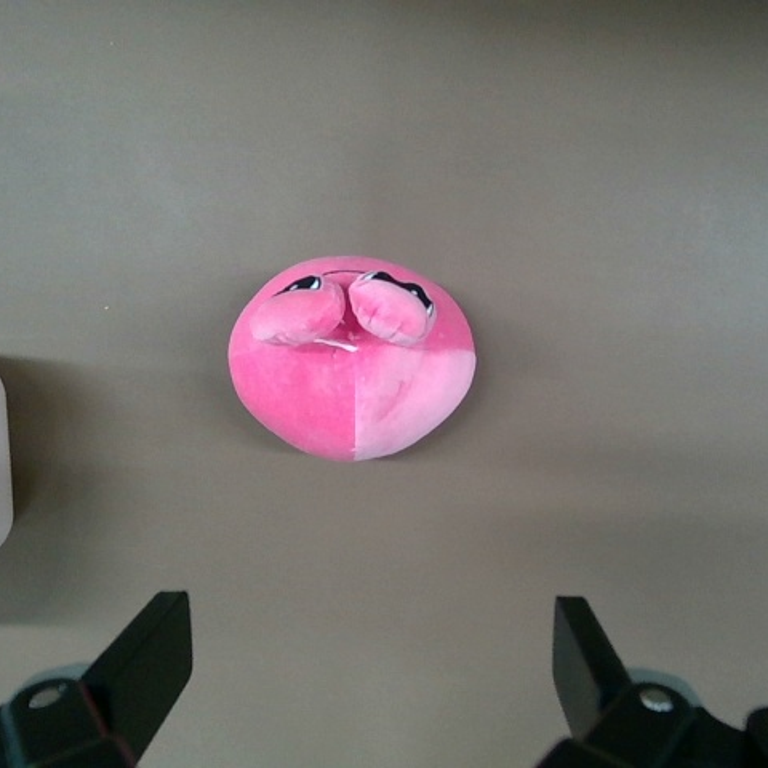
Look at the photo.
TCP centering move for the toy at x=354, y=359: left: 0.032 m, up: 0.047 m
the toy at x=354, y=359 forward separation from the gripper tips along the gripper's axis: 0.274 m
